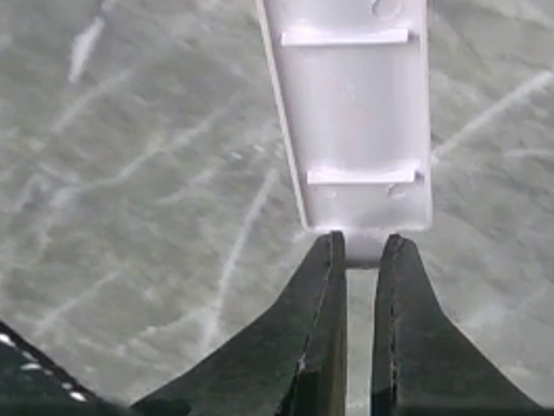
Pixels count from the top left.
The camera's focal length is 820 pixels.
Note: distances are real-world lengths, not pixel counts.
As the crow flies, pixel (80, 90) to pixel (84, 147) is 2.0 centimetres.
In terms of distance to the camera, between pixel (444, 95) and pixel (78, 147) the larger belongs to pixel (78, 147).
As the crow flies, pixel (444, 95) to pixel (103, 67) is 12.0 centimetres.
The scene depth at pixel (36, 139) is 31.0 centimetres.
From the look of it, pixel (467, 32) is 23.6 centimetres from the camera.
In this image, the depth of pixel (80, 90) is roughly 29.7 centimetres.
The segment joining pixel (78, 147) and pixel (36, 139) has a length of 1.8 centimetres.
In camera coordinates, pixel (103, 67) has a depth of 29.1 centimetres.
